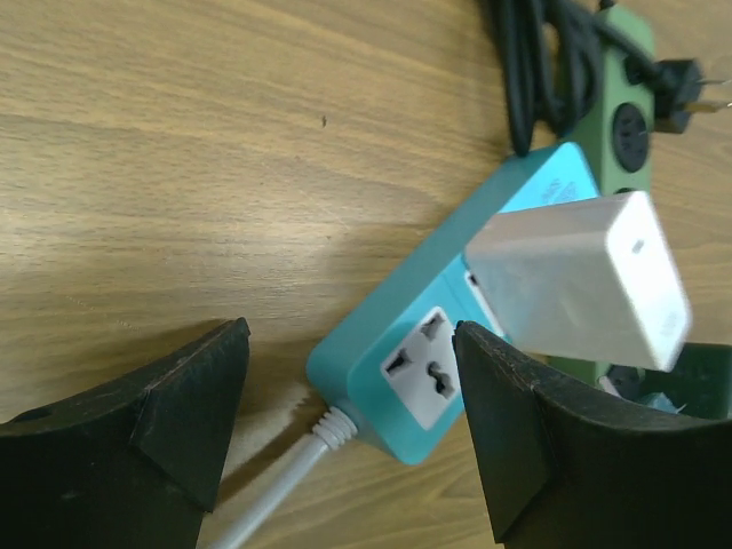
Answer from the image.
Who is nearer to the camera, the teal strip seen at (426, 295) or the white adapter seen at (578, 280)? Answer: the white adapter
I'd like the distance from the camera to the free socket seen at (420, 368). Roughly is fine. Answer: approximately 16 cm
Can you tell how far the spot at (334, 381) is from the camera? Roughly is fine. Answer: approximately 15 cm
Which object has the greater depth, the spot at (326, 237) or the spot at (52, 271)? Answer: the spot at (326, 237)
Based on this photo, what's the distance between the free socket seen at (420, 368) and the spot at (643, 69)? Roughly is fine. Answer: approximately 20 cm
